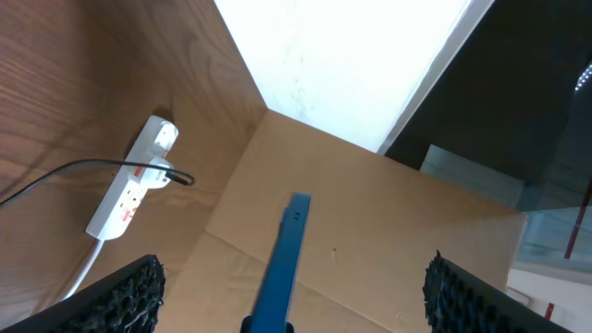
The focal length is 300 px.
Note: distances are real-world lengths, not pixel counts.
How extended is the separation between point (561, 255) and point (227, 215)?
9.794ft

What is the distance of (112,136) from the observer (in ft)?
1.379

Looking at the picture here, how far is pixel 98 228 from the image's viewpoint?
443 mm

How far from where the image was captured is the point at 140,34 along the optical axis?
389 millimetres

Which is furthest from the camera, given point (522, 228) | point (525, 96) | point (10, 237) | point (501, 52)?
point (522, 228)

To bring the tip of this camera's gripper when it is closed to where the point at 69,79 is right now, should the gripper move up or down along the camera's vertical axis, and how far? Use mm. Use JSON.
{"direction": "up", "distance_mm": 131}

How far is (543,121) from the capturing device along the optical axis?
2.023 ft

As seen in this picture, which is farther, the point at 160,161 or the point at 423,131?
the point at 423,131

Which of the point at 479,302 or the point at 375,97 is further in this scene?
the point at 375,97

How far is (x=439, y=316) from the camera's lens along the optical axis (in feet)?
0.287

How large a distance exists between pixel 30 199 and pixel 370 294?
712mm

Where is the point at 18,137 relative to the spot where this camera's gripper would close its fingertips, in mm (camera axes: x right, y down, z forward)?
(-288, -64, 211)

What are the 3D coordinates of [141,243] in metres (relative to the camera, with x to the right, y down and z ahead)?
(-0.319, 0.156, 0.608)

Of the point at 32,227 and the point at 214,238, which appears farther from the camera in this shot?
the point at 214,238

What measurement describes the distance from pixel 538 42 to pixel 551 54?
0.121 ft

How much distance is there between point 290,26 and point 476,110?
0.470 m

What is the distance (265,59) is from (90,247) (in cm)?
45.6

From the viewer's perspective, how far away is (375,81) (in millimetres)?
498

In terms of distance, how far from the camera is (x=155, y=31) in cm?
41.1

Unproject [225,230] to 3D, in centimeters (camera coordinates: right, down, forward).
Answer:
(-21.0, 18.3, 86.1)

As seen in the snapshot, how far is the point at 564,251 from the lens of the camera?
2.503 metres

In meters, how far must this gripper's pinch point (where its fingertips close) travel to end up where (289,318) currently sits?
0.778

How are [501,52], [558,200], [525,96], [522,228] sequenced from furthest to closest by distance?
[558,200]
[522,228]
[525,96]
[501,52]

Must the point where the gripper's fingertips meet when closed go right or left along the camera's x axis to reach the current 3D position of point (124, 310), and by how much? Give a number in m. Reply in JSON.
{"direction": "left", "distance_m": 0.043}

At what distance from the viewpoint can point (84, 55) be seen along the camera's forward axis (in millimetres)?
333

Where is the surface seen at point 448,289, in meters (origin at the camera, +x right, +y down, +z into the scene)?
(0.042, 0.034, 0.083)

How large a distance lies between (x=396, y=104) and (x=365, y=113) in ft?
0.318
